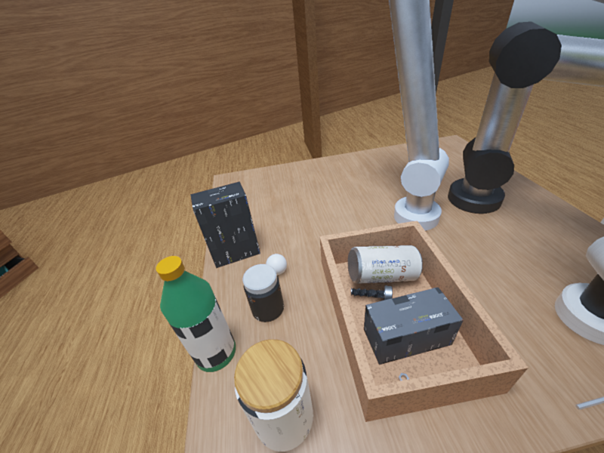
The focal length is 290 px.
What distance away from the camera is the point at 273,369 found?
0.316m

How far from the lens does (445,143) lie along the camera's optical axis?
1014 millimetres

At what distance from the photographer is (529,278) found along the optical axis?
54.6cm

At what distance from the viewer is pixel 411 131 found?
0.568 m

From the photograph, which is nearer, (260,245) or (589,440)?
(589,440)

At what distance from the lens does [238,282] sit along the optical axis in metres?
0.600

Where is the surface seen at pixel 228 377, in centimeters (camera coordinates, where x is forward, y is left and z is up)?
(45.1, 11.4, -23.4)

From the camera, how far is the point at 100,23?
192.7cm

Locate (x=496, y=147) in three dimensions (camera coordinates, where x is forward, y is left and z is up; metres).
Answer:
(0.621, -0.414, 0.168)

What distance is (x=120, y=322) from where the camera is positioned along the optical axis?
128.6 cm

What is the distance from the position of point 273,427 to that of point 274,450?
0.087 meters

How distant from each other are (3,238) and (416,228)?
193.5cm

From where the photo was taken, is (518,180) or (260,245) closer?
(260,245)

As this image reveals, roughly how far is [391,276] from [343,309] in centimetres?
12.7

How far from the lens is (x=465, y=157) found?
689 mm

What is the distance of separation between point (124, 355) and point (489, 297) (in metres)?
1.283

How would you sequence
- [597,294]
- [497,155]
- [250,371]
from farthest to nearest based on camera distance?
[497,155]
[597,294]
[250,371]

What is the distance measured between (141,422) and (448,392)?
1.035 meters

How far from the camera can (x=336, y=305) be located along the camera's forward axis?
0.494 metres

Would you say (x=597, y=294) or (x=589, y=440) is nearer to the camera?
(x=589, y=440)

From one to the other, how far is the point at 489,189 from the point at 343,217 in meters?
0.347

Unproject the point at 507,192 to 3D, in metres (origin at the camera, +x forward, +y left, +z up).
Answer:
(0.761, -0.537, 0.090)

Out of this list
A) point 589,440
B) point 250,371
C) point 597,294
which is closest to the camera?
point 250,371
